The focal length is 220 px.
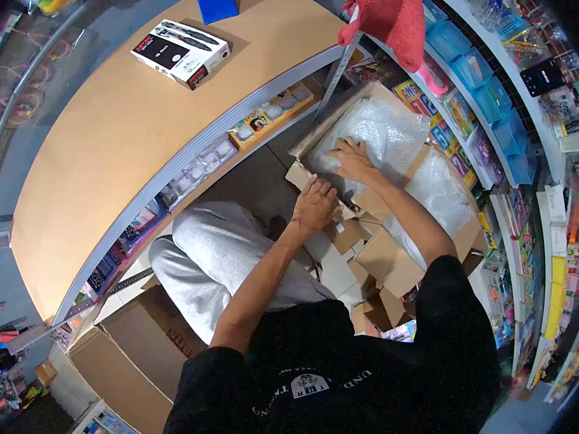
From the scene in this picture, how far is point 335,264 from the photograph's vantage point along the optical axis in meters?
1.030

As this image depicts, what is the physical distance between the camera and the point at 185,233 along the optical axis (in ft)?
1.469

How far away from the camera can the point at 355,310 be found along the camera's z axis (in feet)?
3.362

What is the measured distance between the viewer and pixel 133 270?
888 millimetres

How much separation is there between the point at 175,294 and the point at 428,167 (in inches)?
28.49

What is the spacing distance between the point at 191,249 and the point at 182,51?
385 millimetres

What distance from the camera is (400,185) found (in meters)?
0.509

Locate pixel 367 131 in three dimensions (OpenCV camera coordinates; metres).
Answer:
(0.216, -0.234, 0.557)

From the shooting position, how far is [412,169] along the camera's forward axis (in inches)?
20.14

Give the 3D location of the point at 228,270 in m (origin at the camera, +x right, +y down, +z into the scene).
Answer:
(-0.122, 0.109, 0.430)

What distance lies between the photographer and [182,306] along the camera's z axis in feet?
1.506

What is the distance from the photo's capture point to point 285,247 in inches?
16.22

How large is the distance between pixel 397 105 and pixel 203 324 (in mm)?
766

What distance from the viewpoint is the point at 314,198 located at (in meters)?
0.492

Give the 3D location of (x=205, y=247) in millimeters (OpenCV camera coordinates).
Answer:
(-174, 64, 437)

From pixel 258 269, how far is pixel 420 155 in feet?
1.651

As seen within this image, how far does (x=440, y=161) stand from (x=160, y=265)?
2.594 feet

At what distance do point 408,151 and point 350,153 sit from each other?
0.584 feet
